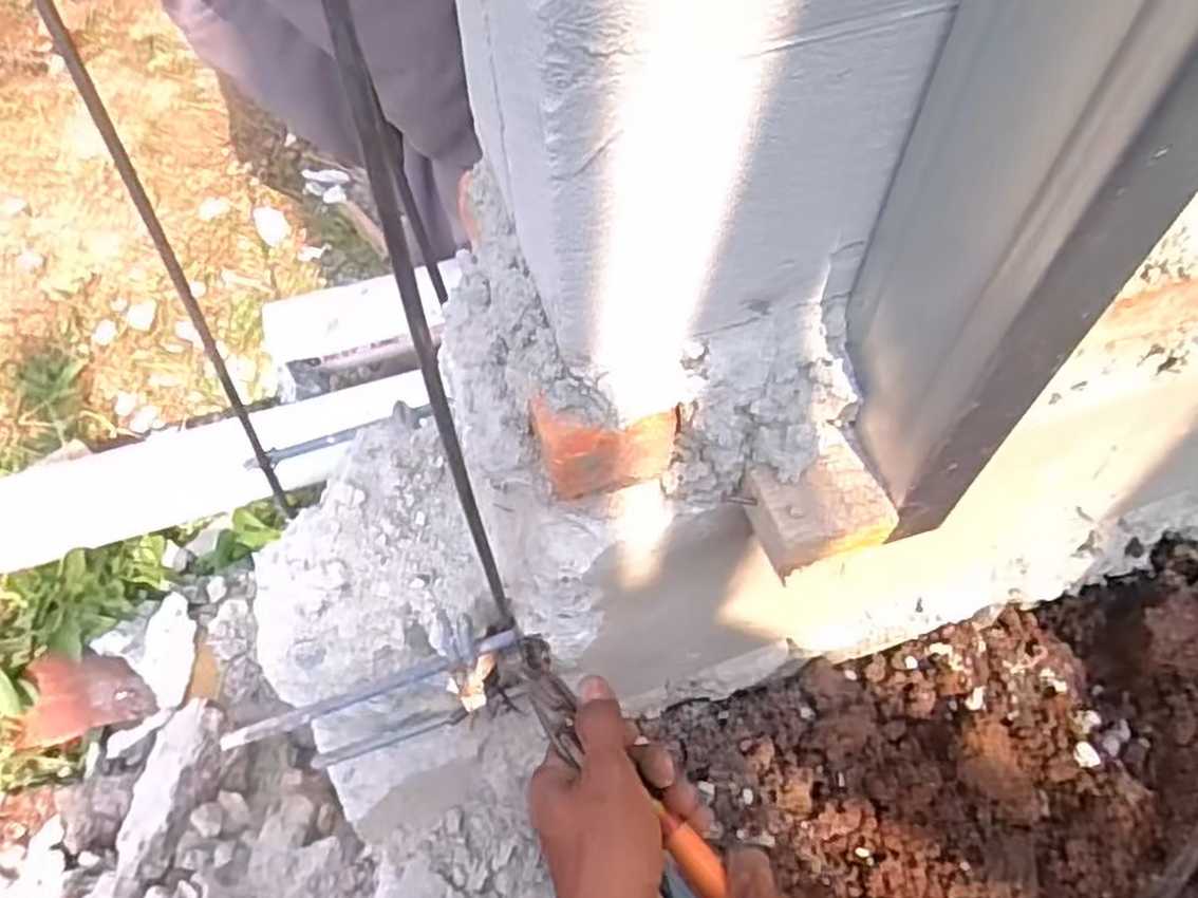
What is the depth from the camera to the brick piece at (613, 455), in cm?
34.8
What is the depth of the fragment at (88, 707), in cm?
91.5
